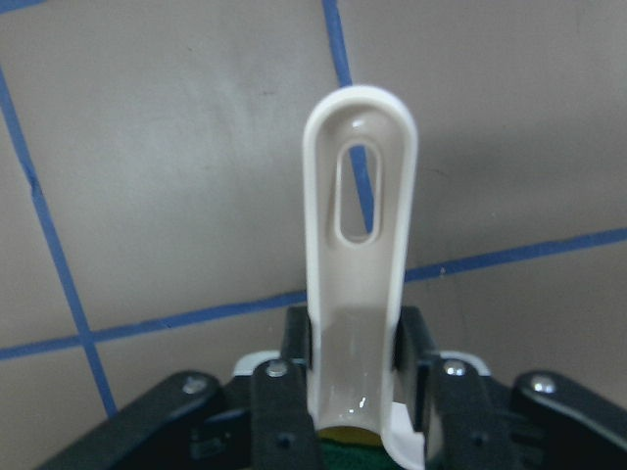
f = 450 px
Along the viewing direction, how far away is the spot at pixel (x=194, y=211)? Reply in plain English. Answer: It's 31.0 centimeters away.
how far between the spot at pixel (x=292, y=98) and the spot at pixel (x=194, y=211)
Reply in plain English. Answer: That's roughly 10.1 centimeters.
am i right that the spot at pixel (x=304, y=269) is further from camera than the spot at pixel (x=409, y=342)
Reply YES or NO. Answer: YES.
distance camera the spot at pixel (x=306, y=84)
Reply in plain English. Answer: It's 29.3 centimeters away.
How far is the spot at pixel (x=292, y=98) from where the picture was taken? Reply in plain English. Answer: I'd estimate 29.5 centimeters.
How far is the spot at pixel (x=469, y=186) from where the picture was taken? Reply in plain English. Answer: Depth: 29.8 centimeters.
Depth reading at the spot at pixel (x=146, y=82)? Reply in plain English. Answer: 29.8 centimeters.
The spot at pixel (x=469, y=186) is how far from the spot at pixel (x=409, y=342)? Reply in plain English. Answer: I'd say 19.4 centimeters.
